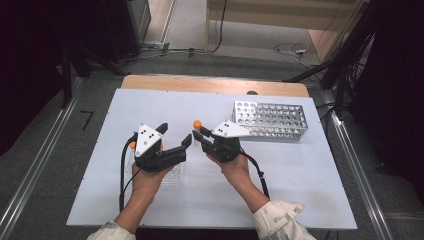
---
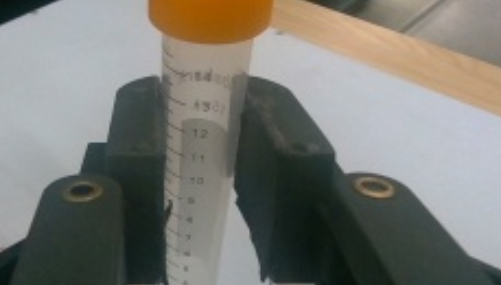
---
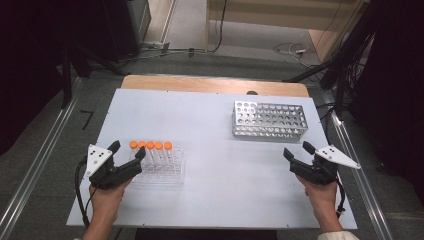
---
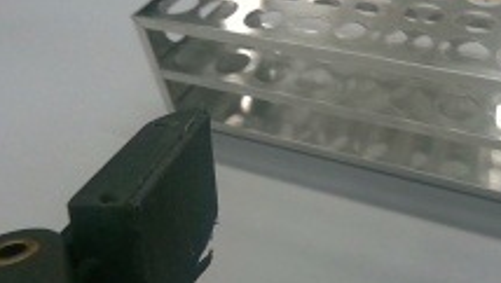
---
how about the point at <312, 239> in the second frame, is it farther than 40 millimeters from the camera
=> yes
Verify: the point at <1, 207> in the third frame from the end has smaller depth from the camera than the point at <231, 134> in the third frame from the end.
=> no
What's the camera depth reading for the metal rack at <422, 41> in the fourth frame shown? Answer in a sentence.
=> The distance from the camera to the metal rack at <422, 41> in the fourth frame shown is 205 millimeters.
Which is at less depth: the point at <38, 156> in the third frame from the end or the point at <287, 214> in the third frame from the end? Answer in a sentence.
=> Measured from the camera, the closer of the point at <38, 156> in the third frame from the end and the point at <287, 214> in the third frame from the end is the point at <287, 214> in the third frame from the end.
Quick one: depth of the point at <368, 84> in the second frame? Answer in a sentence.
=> The point at <368, 84> in the second frame appears at a camera distance of 376 millimeters.
